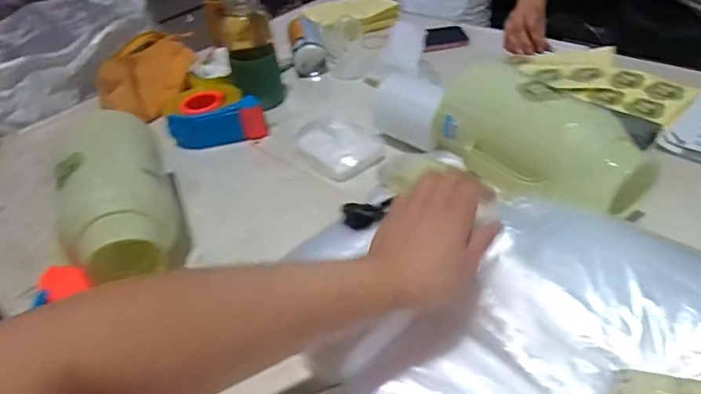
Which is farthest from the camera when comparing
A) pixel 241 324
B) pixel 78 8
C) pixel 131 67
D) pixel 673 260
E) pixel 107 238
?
pixel 78 8

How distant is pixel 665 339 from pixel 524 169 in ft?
0.80

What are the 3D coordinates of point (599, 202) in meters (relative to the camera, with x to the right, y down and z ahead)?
(0.266, 0.005, 0.545)

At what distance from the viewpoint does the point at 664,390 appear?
366mm

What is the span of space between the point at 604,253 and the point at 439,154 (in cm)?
28.5

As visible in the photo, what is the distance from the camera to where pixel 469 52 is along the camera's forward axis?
3.239ft

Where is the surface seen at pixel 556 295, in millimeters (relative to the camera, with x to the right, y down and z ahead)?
(177, 84, 438)

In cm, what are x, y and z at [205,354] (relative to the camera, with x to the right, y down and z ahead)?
(-8.0, 8.7, 28.3)

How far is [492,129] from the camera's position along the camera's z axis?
2.029 feet

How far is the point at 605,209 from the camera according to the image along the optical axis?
543 millimetres

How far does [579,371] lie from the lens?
1.327 feet

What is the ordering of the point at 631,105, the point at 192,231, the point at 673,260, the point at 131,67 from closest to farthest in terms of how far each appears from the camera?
the point at 673,260 < the point at 192,231 < the point at 631,105 < the point at 131,67

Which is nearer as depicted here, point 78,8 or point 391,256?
point 391,256

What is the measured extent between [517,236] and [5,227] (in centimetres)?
70.7

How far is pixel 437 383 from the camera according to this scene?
0.44 m

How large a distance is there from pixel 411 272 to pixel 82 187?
39.6 cm

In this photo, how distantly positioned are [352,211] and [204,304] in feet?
1.01

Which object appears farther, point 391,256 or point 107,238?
point 107,238

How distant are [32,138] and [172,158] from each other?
0.30m

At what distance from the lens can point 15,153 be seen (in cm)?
89.8

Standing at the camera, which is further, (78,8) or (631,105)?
(78,8)

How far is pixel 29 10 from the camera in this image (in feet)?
3.61

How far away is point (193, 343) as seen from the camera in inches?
10.84
